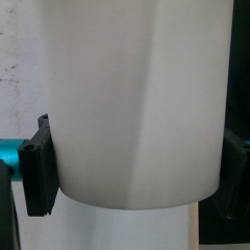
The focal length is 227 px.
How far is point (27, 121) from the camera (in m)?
0.176
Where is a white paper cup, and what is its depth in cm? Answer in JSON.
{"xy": [137, 104], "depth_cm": 6.6}
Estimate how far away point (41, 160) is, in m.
0.075
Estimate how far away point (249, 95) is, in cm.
33.8
